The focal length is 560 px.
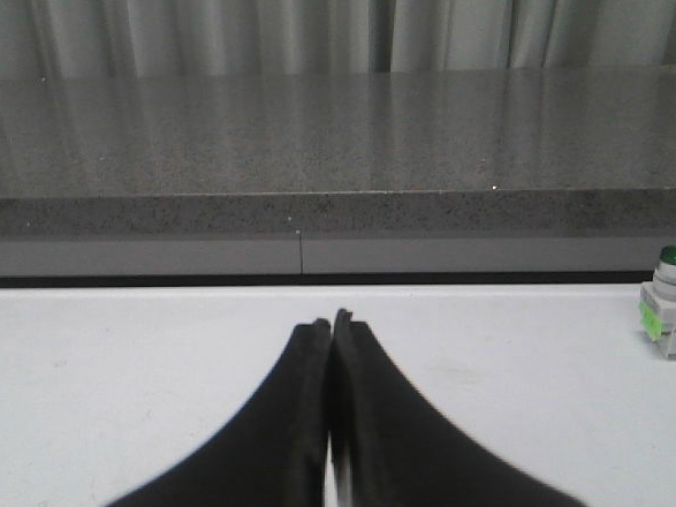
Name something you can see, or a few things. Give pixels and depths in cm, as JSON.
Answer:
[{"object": "green-capped white push-button switch", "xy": [674, 302], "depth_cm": 41.8}]

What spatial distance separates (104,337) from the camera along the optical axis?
48.4cm

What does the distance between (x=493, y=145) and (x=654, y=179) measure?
0.533 ft

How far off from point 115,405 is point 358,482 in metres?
0.382

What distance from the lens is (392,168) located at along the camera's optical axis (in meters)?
0.556

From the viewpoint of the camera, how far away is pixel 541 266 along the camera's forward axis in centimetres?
54.2

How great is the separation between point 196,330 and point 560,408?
291mm

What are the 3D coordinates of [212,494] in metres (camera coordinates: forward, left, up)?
(0.062, 0.014, -0.026)

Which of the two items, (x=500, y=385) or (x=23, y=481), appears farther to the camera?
(x=500, y=385)

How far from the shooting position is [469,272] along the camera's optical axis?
0.551 meters

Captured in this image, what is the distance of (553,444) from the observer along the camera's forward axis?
365 mm

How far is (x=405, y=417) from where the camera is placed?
0.081 metres

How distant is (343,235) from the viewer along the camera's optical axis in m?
0.528

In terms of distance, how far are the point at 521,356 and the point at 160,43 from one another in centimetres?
92.7

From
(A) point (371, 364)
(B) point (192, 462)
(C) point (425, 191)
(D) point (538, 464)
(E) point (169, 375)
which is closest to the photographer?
(B) point (192, 462)

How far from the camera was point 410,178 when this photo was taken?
0.531 meters

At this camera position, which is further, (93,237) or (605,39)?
(605,39)

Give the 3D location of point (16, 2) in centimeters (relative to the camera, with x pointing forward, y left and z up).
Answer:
(106.0, 61.5, 47.9)
